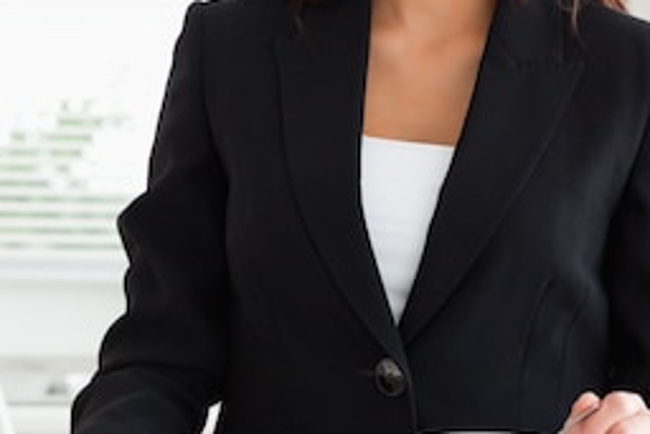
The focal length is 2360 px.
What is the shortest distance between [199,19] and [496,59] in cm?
28

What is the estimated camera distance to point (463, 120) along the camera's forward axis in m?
1.95

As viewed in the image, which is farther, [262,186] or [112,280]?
[112,280]

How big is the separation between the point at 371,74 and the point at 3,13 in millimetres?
2074

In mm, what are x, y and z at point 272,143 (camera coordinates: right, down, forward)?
(-43, -61, 1948)

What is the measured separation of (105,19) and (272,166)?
210 cm

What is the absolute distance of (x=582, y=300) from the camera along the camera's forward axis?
191cm

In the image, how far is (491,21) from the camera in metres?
2.00

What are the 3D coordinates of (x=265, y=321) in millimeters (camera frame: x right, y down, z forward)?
(-49, 85, 1938)

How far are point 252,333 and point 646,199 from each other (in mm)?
340

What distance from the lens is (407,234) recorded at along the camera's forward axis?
75.8 inches

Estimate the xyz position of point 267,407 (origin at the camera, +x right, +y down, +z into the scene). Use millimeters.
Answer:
(-47, 157, 1953)

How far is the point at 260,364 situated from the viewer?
1.95 meters

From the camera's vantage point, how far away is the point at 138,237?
2.00 meters

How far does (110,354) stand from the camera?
6.51 ft

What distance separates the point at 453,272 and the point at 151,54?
2.19m

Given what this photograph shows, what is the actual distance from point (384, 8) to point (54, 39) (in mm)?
2020

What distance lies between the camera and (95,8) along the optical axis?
3988 millimetres

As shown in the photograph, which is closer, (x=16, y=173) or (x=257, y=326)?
(x=257, y=326)

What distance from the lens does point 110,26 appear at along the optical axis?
3.99m
